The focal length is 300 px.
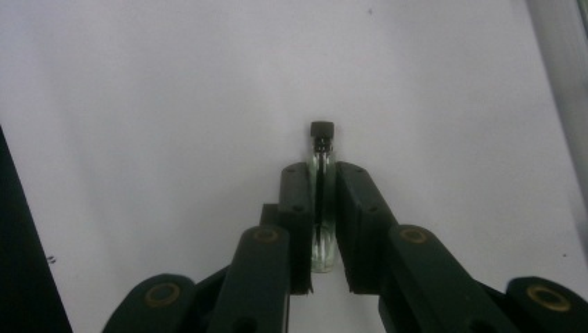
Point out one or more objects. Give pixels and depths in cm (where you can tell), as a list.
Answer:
- small glass bottle (322, 201)
- table (172, 104): 10.9 cm

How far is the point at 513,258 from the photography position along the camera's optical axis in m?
0.112

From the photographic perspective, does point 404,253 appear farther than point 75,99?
No

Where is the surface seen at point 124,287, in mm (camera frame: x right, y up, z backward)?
(-65, -46, -114)

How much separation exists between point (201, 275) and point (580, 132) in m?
0.149

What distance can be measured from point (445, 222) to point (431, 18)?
7.4 centimetres

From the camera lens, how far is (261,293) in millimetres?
51

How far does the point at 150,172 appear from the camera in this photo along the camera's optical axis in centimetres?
11.1

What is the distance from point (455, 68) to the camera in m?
0.108

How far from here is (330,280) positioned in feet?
0.368

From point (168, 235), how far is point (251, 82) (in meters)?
0.065

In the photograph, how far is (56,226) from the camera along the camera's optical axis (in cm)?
11.3

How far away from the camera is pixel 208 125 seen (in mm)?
110

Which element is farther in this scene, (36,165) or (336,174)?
(36,165)

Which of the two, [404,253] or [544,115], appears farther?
[544,115]

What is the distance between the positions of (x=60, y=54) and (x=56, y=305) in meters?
0.095

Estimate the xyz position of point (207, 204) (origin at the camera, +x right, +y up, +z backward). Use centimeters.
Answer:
(-3.2, -1.4, -11.2)

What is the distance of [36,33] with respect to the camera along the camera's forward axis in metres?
0.108
